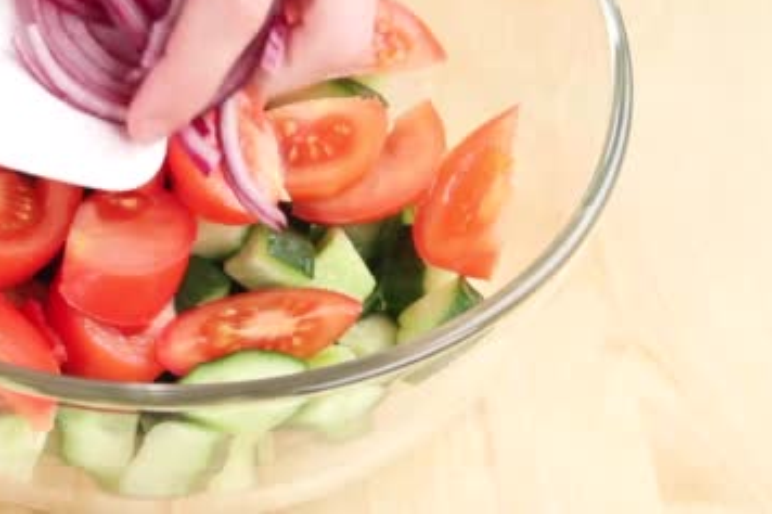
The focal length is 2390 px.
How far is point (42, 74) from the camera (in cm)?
62.9
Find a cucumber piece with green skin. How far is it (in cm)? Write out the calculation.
Position in the image: (254, 408)
Endpoints: (187, 413), (304, 369)
Apparent size = sqrt((304 - 187)^2 + (413 - 369)^2) = 125 px
Real size ≈ 3.0 cm
Distance = focal length * real size / apparent size = 2390 * 3.0 / 125 = 57.4 cm
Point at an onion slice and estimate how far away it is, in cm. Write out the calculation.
Position in the image: (241, 168)
Endpoints: (220, 105), (269, 226)
Apparent size = sqrt((269 - 220)^2 + (226 - 105)^2) = 131 px
Real size ≈ 3.5 cm
Distance = focal length * real size / apparent size = 2390 * 3.5 / 131 = 63.9 cm
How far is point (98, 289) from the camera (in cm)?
61.9
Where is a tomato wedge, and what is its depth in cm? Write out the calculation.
Position in the image: (256, 326)
Endpoints: (159, 343), (363, 306)
Apparent size = sqrt((363 - 159)^2 + (343 - 306)^2) = 207 px
Real size ≈ 5.4 cm
Distance = focal length * real size / apparent size = 2390 * 5.4 / 207 = 62.3 cm
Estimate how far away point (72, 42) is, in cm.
62.9
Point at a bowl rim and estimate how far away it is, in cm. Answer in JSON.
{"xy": [165, 393], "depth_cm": 54.5}
